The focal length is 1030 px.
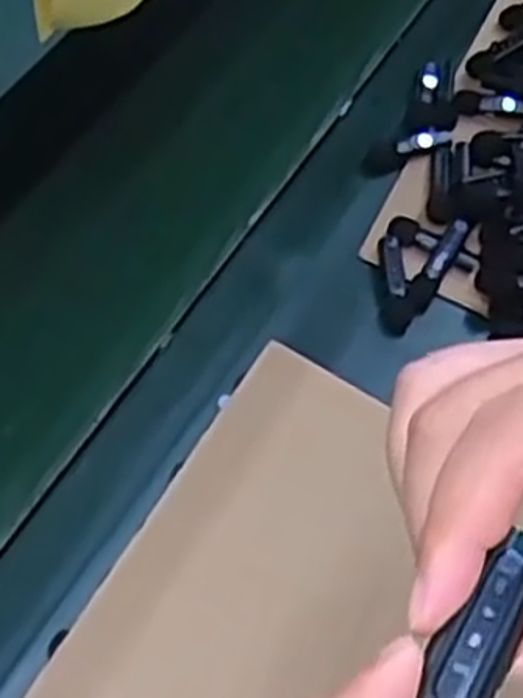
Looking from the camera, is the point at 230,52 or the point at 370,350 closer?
the point at 370,350

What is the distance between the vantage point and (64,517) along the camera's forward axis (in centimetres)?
66.6

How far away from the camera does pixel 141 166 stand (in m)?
1.076

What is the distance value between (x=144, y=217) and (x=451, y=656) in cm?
89.4

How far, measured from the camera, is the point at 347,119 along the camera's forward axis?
791mm

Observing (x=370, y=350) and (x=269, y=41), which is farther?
(x=269, y=41)

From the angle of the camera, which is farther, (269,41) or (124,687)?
(269,41)

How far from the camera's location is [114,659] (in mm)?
584

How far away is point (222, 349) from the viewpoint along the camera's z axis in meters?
0.706

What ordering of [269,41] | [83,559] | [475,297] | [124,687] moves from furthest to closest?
[269,41]
[475,297]
[83,559]
[124,687]

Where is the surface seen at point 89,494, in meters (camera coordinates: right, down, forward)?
(-0.107, 0.088, 0.672)

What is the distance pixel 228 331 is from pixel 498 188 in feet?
0.699

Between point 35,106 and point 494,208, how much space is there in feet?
1.767

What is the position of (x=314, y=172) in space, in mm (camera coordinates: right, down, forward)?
(40, -135, 776)

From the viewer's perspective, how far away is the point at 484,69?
2.577 ft

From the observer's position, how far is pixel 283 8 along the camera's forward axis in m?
1.031

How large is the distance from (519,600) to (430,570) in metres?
0.020

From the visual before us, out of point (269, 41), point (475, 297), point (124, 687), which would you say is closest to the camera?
point (124, 687)

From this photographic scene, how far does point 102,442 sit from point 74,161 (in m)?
0.469

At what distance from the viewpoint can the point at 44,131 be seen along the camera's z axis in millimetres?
1052

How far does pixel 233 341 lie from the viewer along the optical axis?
2.322 ft

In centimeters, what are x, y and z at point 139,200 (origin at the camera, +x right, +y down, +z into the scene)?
(-12.8, -15.6, 107.7)

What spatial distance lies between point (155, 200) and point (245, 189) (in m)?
0.098
